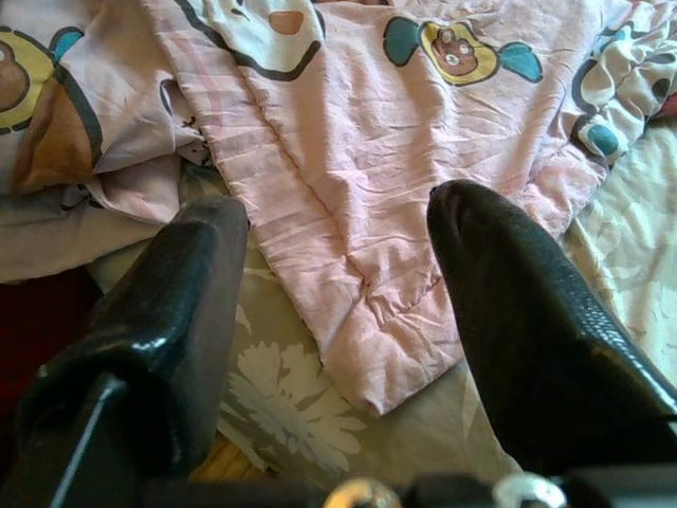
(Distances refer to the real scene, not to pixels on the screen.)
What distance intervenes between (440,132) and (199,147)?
19.1cm

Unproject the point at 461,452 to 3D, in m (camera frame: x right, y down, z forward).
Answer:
(0.076, 0.120, 0.250)

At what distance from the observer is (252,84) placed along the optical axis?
336 mm

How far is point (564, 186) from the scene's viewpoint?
333 millimetres

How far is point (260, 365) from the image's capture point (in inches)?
11.67

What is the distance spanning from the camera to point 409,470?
0.849ft

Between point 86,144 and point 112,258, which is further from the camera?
point 112,258

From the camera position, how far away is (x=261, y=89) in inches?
13.29

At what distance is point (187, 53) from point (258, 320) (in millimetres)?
207

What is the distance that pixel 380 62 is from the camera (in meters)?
0.38

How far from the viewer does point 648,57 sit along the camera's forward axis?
39.3 centimetres

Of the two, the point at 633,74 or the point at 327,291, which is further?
the point at 633,74

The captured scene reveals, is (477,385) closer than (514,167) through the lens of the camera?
Yes

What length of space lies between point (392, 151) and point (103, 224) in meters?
0.23

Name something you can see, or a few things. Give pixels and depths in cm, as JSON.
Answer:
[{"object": "grey flowered sheet", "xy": [286, 391], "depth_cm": 28.9}, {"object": "quilt", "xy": [349, 286], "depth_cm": 28.3}]

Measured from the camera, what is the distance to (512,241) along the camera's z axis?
68 mm

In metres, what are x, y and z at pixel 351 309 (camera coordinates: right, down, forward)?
(0.011, 0.038, 0.275)
